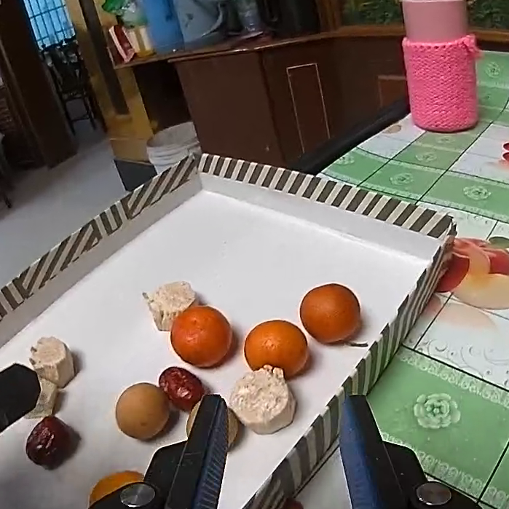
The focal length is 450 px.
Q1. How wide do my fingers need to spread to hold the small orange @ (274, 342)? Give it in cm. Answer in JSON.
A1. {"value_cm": 3.1}

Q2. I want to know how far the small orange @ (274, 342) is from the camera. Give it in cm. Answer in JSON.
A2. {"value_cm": 21.1}

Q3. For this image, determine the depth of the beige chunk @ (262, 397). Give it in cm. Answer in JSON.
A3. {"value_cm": 19.8}

